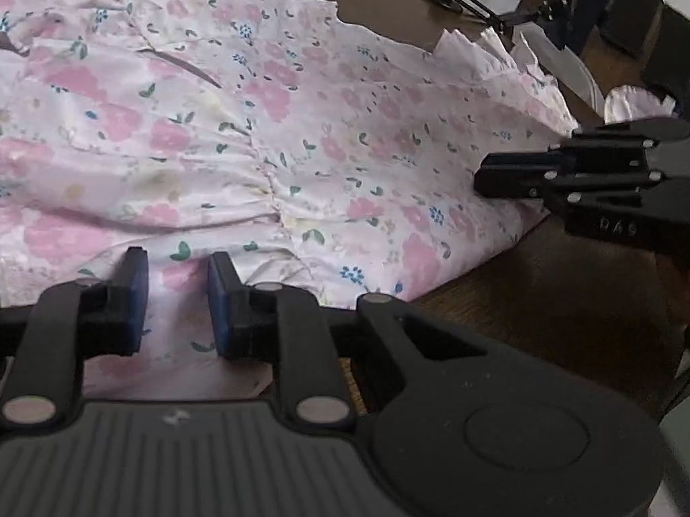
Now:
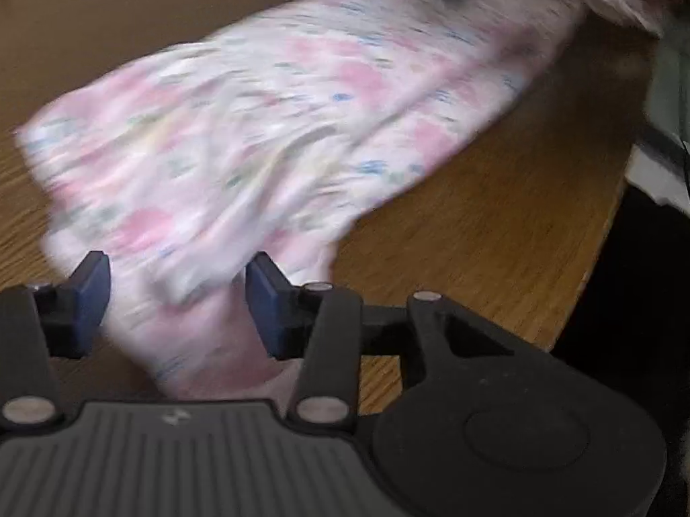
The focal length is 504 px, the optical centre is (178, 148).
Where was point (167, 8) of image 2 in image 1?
hidden
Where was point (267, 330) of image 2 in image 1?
on the gripper
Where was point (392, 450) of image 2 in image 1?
on the gripper
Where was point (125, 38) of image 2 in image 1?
hidden
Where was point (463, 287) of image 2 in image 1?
out of view
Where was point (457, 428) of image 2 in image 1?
on the gripper
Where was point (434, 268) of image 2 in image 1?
out of view
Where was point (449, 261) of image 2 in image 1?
out of view
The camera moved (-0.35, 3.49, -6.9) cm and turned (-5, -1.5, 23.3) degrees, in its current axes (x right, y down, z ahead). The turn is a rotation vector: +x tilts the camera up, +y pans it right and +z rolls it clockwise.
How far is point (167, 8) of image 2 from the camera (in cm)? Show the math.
In image 1: hidden, so can't triangulate
Estimated depth ≈ 35.8 cm
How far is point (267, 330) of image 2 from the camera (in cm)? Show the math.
In image 1: it moves with the camera, so can't triangulate
Estimated depth ≈ 11.3 cm
